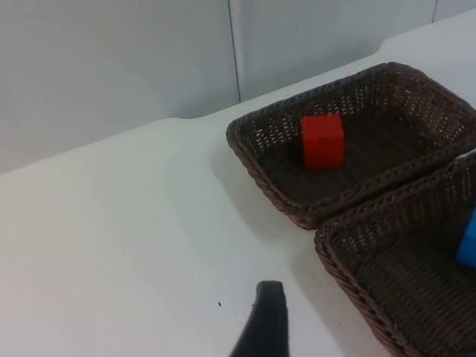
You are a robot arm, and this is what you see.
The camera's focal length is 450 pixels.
Please estimate how far the red cube at [323, 133] lies from the brown wicker basket at [407, 126]. Report lengths in centimeters. Digits only.
15.2
How wide is the red cube at [323, 133], so I know how far to open the claw (centimeters)? Digits only.
4.9
how far away is the brown wicker basket at [407, 126] from the camera in this shot
Report lengths in centimeters. Digits only.
64.1
